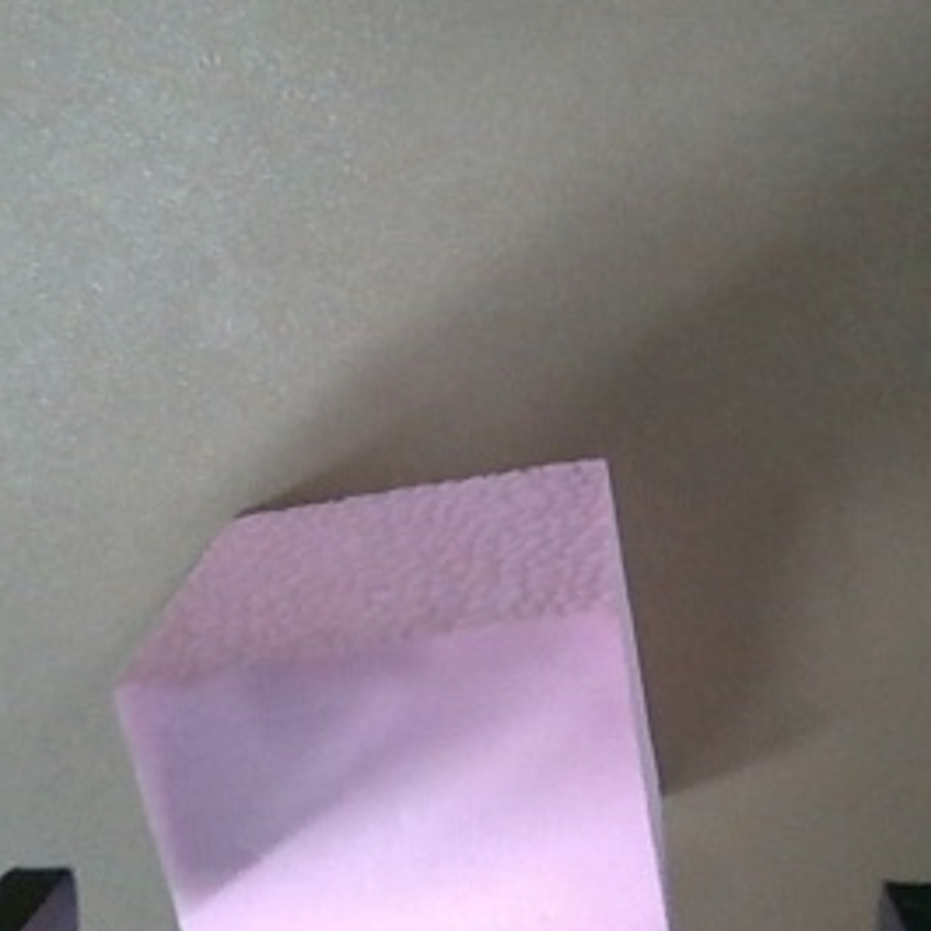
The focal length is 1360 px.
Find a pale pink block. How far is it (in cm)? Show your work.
Pixel: (411, 789)
Opposite edges: (152, 830), (654, 751)
Size in pixels = sqrt((654 - 152)^2 + (830 - 751)^2) = 508 px
Physical size: about 6.1 cm
Distance = focal length * physical size / size in pixels = 1360 * 6.1 / 508 = 16.3 cm
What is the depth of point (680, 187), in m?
0.198
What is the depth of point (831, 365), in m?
0.206
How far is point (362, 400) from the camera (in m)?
0.207
